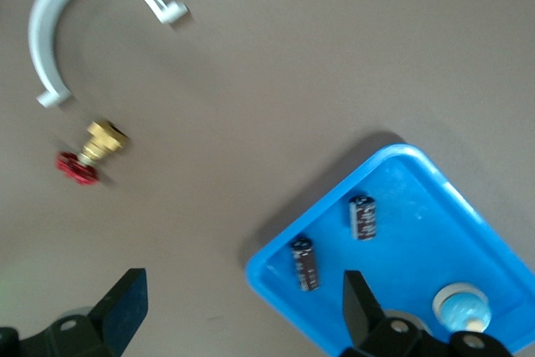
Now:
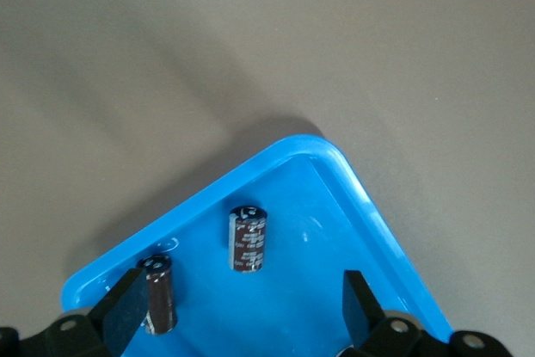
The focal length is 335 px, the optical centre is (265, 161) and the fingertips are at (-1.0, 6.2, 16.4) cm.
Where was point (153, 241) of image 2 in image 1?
[298, 231]
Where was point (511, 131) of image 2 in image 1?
out of view
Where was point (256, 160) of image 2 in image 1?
[365, 166]
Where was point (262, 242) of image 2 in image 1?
[374, 218]
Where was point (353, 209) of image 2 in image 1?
[434, 187]
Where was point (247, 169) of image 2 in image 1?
[357, 174]
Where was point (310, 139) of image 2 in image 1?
[399, 146]
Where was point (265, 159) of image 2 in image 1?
[371, 164]
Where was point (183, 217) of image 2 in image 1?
[316, 213]
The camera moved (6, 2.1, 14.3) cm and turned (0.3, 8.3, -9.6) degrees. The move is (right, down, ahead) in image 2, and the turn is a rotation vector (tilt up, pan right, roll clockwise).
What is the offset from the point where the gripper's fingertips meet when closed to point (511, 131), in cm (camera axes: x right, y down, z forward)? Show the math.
Match in image 1: out of view, so can't triangulate
Depth ≈ 26.4 cm
Right of the camera ≈ 19.6 cm
Down from the camera ≈ -2.5 cm
From the fingertips = (right, down, depth) − fingertips = (19.6, -2.5, 26.4) − (-1.0, 6.2, 16.4) = (20.6, -8.7, 10.0) cm
If I closed now, would that point be between the fingertips? no
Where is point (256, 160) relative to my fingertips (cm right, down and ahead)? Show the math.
Match in image 1: (365, 166)
Lens distortion: small
With the camera's turn undone = (365, 166) rotated by (-0.3, -8.3, 9.6) degrees = (312, 180)
Shift in x = 312 − 256 = 56 px
Pixels from centre = 312 − 265 = 47 px
Depth = (focal length × move right − pixels from centre × move ahead) ÷ shift = (335 × 6 − 47 × 14.3) ÷ 56 = (2010 − 672.1) ÷ 56 = 1337.9 ÷ 56 = 23.9 cm
Right of the camera = (x − centre x) × depth ÷ focal length = (256 − 265) × 23.9 ÷ 335 = -0.6 cm
Down from the camera = (y − centre y) × depth ÷ focal length = (160 − 161) × 23.9 ÷ 335 = -0.1 cm
From the fingertips = (right, down, depth) − fingertips = (-0.6, -0.1, 23.9) − (-1.0, 6.2, 16.4) = (0.4, -6.3, 7.5) cm
If I closed now, would that point be between the fingertips? no
